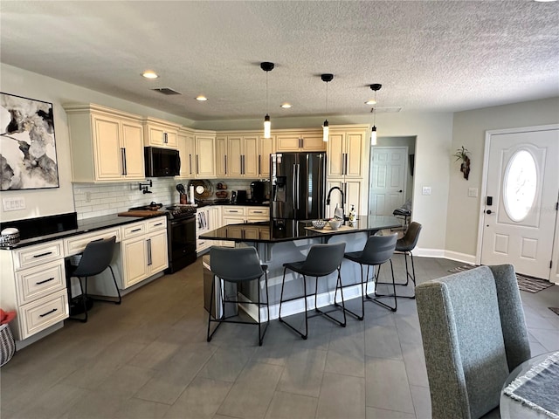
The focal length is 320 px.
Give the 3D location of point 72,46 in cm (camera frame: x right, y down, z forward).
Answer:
(-162, -127, 251)

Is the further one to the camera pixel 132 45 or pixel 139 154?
pixel 139 154

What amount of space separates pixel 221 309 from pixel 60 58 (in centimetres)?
269

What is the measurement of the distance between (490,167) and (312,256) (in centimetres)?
377

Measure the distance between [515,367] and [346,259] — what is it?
229 centimetres

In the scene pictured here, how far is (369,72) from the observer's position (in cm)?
319

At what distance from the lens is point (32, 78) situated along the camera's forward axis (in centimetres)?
321

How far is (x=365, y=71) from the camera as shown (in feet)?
10.3

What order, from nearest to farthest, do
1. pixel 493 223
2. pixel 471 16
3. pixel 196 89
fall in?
pixel 471 16, pixel 196 89, pixel 493 223

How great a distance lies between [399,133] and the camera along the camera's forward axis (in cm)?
558

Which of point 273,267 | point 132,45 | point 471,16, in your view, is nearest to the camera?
point 471,16

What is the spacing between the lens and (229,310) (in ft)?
10.8

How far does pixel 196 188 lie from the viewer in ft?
20.3

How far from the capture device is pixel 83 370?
95.1 inches

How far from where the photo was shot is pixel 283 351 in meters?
2.68

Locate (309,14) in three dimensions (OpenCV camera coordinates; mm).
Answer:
(187, -1210, 1994)

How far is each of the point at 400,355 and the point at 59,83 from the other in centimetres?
433

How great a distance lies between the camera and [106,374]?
2363 millimetres

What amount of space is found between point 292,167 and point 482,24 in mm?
3448

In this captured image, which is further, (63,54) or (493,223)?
(493,223)

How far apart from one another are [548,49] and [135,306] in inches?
178

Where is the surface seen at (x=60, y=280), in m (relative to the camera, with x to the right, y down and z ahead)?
(-2.01, 0.66, 2.96)

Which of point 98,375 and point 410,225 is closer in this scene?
point 98,375
